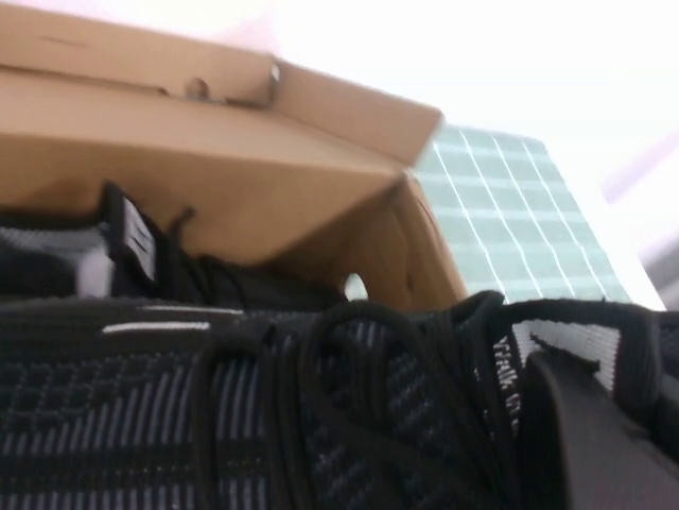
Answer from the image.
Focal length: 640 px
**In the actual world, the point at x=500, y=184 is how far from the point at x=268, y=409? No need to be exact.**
45cm

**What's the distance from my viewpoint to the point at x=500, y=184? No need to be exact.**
54cm

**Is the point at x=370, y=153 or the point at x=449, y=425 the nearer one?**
The point at x=449, y=425

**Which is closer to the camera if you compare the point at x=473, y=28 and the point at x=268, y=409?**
The point at x=268, y=409

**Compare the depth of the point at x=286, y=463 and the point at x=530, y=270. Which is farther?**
The point at x=530, y=270

